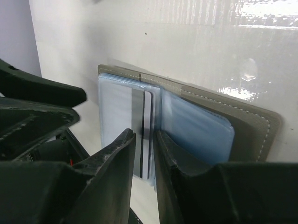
* **claw tip to the stiff card at (147, 112) distance:** 18 mm.
